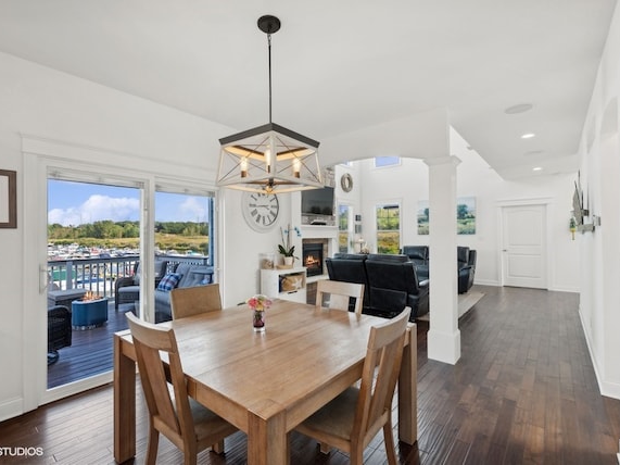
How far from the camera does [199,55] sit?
2.25 meters

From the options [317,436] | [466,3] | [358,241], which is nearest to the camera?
[317,436]

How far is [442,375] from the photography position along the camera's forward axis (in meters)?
3.00

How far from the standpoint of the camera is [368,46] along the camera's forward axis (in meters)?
2.18

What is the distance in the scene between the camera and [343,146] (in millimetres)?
4124

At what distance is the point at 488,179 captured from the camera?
7.74 m

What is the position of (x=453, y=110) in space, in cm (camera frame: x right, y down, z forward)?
(150, -128, 333)

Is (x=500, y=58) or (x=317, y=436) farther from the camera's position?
(x=500, y=58)

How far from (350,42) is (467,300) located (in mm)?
5425

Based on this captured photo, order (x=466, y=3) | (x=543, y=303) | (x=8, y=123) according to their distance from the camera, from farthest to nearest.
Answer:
1. (x=543, y=303)
2. (x=8, y=123)
3. (x=466, y=3)

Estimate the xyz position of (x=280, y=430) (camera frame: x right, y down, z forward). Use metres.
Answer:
(-0.10, 0.69, 1.08)

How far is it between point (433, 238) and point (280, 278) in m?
2.02

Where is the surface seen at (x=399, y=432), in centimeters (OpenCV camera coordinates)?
(59, 133, 208)

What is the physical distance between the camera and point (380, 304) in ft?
16.0

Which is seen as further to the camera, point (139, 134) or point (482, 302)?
point (482, 302)

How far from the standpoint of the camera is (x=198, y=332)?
187 cm

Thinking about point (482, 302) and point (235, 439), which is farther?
point (482, 302)

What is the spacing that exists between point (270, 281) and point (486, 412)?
8.50 ft

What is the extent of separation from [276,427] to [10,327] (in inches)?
94.8

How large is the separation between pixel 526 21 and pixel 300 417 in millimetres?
2583

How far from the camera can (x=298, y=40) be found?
82.8 inches

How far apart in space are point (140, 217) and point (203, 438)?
7.71 feet

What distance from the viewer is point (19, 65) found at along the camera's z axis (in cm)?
226
